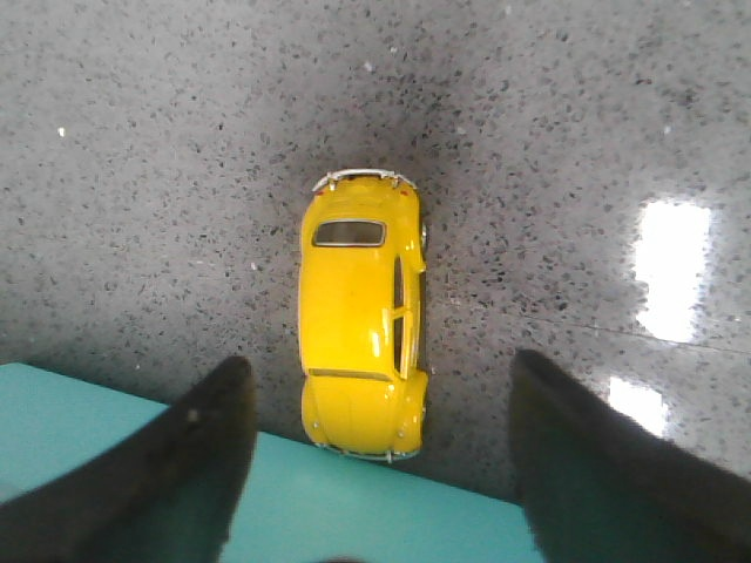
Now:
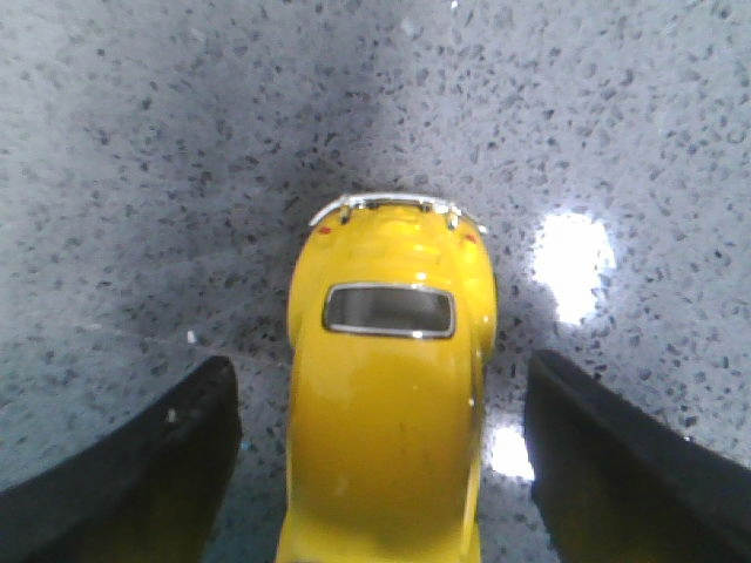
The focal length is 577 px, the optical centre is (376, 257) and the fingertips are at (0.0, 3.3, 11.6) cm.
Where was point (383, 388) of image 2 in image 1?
[343, 276]
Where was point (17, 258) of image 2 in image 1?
[153, 224]
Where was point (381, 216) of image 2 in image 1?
[352, 183]
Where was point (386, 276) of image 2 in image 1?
[348, 215]
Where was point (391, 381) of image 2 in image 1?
[347, 272]
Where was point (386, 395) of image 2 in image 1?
[344, 280]
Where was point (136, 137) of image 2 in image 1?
[216, 147]
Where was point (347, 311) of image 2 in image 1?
[326, 236]
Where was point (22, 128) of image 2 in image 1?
[153, 146]
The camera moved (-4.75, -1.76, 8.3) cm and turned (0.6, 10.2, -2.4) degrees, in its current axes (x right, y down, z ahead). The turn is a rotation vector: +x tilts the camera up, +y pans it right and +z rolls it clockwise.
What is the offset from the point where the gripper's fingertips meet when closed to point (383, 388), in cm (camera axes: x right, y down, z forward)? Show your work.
In image 1: (343, 276)
Lens distortion: small
Corrected for the turn = (343, 276) rotated by (-0.6, -10.2, 2.4) degrees = (237, 279)
Parallax in x = 237 - 383 = -146 px
Pixels from centre = 237 - 376 = -139 px
Depth = (focal length * move right - pixels from centre * move ahead) / parallax = (577 * (-4.75) - (-139) * 8.3) / (-146) = (-2740.75 - (-1153.7)) / (-146) = -1587.05 / (-146) = 10.9 cm
Right of the camera = (x - centre x) * depth / focal length = (383 - 376) * 10.9 / 577 = 0.1 cm
Down from the camera = (y - centre y) * depth / focal length = (388 - 257) * 10.9 / 577 = 2.5 cm
Offset = (right, down, depth) - fingertips = (0.1, 2.5, 10.9) - (0.0, 3.3, 11.6) = (0.1, -0.8, -0.7) cm
Would the fingertips close on that exact spot? maybe
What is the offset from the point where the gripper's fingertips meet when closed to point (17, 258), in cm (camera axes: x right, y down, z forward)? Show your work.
In image 1: (153, 224)
Lens distortion: small
Corrected for the turn = (153, 224) rotated by (-0.6, -10.2, 2.4) degrees = (27, 215)
Parallax in y = 215 - 258 = -43 px
Pixels from centre = 215 - 257 = -42 px
Depth = (focal length * move down - pixels from centre * move ahead) / parallax = (577 * (-1.76) - (-42) * 8.3) / (-43) = (-1015.52 - (-348.6)) / (-43) = -666.92 / (-43) = 15.5 cm
Right of the camera = (x - centre x) * depth / focal length = (17 - 376) * 15.5 / 577 = -9.6 cm
Down from the camera = (y - centre y) * depth / focal length = (258 - 257) * 15.5 / 577 = 0.0 cm
Offset = (right, down, depth) - fingertips = (-9.6, 0.0, 15.5) - (0.0, 3.3, 11.6) = (-9.6, -3.3, 3.9) cm
Would the fingertips close on that exact spot? no
